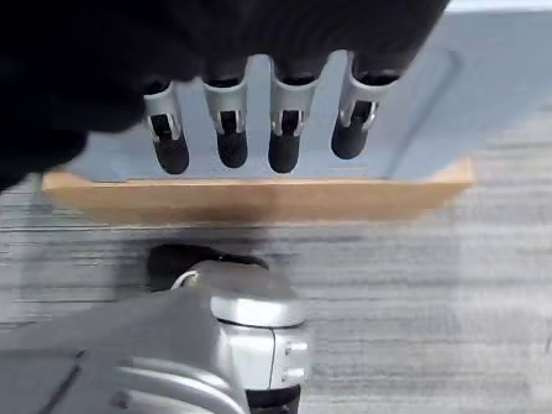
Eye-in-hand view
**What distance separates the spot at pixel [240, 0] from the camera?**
0.066 metres or so.

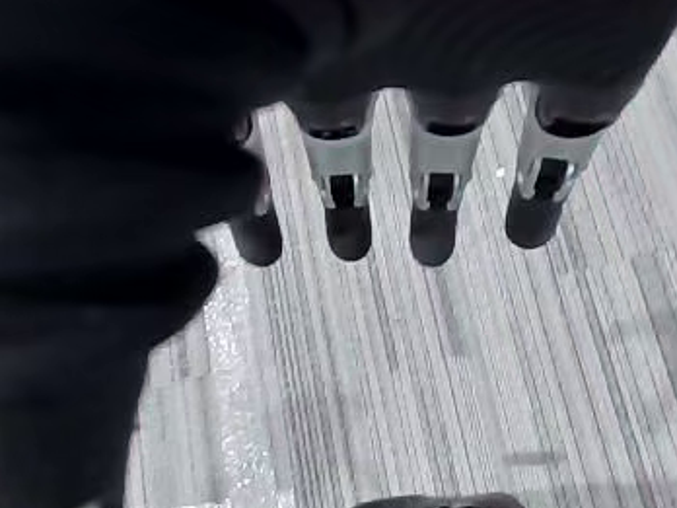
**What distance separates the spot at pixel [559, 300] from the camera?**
0.618 metres or so.

